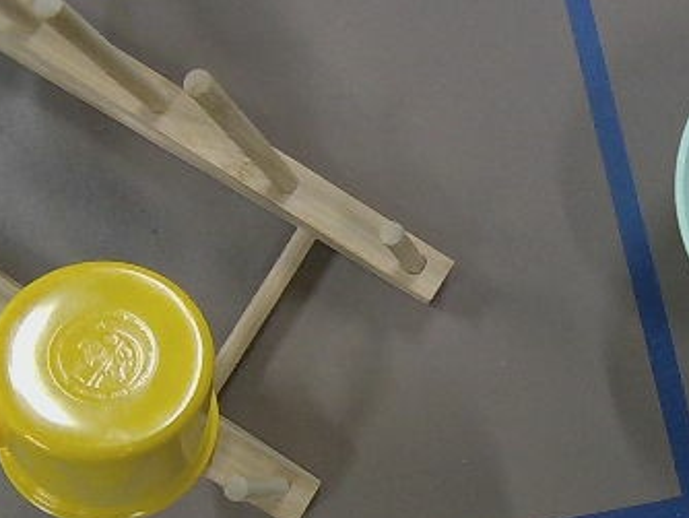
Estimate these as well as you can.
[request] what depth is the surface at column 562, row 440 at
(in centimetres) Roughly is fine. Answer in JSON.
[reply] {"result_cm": 36}
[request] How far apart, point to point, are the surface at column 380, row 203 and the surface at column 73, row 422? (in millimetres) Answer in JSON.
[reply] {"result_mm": 161}
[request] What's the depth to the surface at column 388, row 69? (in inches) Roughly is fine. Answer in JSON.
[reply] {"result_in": 16}
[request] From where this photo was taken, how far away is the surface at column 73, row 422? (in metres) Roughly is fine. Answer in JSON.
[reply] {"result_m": 0.29}
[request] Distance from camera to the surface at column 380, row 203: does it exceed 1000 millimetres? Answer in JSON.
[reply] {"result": false}
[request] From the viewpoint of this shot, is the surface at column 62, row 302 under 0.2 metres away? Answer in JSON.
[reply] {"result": false}
